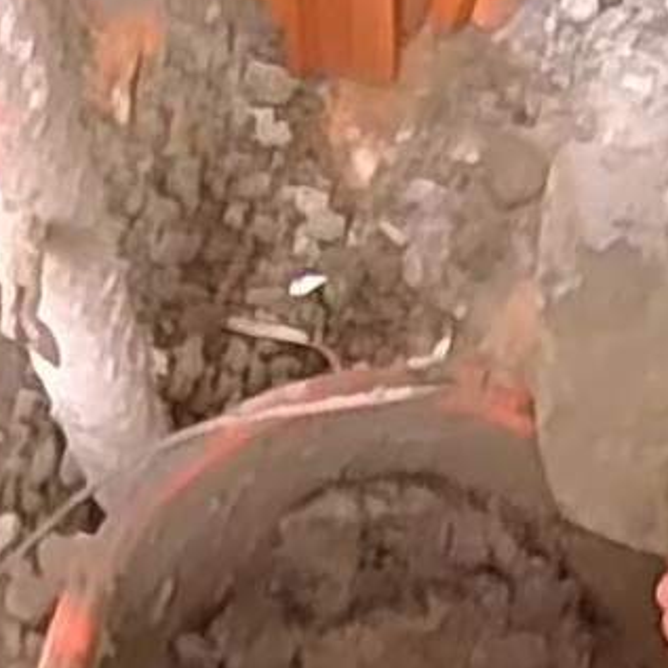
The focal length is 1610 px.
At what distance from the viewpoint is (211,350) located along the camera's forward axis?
79.8 cm

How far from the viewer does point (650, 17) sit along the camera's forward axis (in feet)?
2.89

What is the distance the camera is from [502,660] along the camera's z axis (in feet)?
2.01

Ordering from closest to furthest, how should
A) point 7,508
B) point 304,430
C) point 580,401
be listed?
1. point 580,401
2. point 304,430
3. point 7,508

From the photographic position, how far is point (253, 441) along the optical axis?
1.971 ft

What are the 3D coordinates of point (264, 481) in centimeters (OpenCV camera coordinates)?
(-2.6, 5.6, 61.8)

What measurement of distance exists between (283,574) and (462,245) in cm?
23.0

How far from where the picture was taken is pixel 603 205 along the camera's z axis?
571mm

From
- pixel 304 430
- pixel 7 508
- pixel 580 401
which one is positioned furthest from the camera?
pixel 7 508

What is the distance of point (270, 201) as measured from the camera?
842mm

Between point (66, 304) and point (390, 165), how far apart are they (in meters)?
0.29

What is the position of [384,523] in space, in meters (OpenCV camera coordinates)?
(0.020, 0.074, 0.633)

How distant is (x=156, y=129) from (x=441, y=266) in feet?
0.58

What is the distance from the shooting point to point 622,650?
0.61 metres

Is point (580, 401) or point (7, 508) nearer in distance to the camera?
point (580, 401)

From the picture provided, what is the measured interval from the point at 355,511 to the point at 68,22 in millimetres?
411

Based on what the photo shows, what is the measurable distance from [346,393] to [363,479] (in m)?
0.06

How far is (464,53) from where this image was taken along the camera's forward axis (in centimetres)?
88.3

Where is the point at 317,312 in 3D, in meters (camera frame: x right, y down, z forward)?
(-0.008, -0.011, 0.810)

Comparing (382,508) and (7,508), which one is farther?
(7,508)

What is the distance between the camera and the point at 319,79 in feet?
2.88

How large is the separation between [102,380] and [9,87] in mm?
176

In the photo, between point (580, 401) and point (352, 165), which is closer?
point (580, 401)
